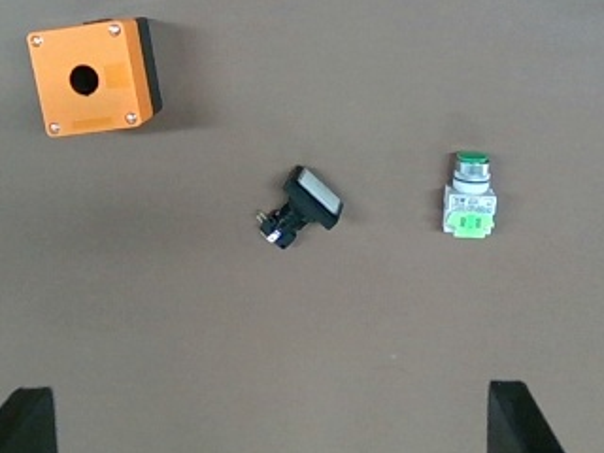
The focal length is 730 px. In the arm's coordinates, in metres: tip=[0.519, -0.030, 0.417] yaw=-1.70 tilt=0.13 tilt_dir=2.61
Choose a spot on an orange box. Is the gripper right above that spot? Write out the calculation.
Orange box: pixel (97, 74)
Where the gripper would land: (337, 87)
Error right in the picture ≈ -0.169 m
Error up in the picture ≈ 0.022 m
Picture right, in the arm's axes = (cos(yaw), sin(yaw)) = (cos(-1.70), sin(-1.70)) = (-0.129, -0.992)
Picture up, in the arm's axes = (-sin(yaw), cos(yaw)) = (0.992, -0.129)
Move = error right · picture right + error up · picture up = -0.169 · (-0.129, -0.992) + 0.022 · (0.992, -0.129) = (0.044, 0.165) m
New position = tip + move = (0.519, -0.030) + (0.044, 0.165) = (0.563, 0.135) m
Distance to move = √(0.044² + 0.165²) = 0.171 m
Lined up (within 0.02 m)? 0.171 ≥ 0.02, so no
